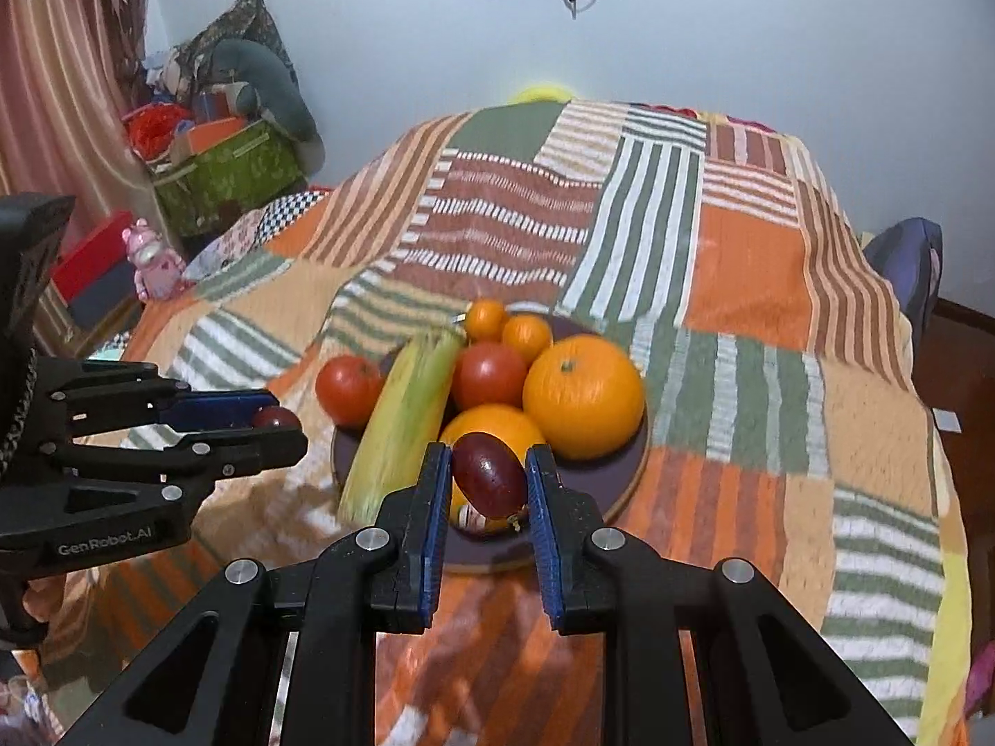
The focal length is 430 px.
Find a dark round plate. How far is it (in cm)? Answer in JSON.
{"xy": [609, 478], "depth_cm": 20.9}
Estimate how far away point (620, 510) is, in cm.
20.1
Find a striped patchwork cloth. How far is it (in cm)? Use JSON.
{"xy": [694, 237], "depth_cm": 35.8}
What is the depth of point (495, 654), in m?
0.16
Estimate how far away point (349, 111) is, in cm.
130.3
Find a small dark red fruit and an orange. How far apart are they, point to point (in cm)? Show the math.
Small dark red fruit: pixel (486, 469), depth ≈ 11.6 cm
Orange: pixel (583, 391), depth ≈ 20.7 cm
Offset across the image ≈ 5.0 cm
Depth offset = 20.7 - 11.6 = 9.1 cm
Straight-line distance = √(offset across the image² + depth offset²) = √(5.0² + 9.1²) = 10.4 cm
